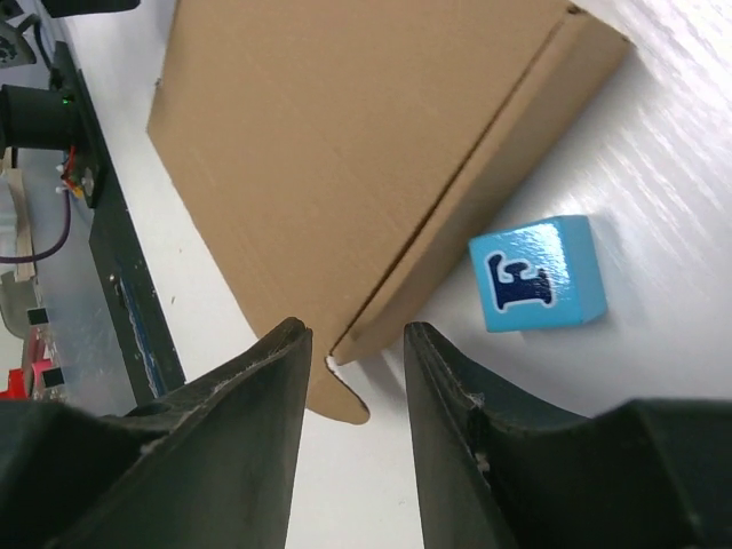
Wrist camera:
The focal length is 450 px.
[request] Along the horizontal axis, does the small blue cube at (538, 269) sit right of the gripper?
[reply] yep
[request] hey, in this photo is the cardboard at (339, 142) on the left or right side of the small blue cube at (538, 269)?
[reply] left
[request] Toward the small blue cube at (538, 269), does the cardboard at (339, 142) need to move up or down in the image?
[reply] down
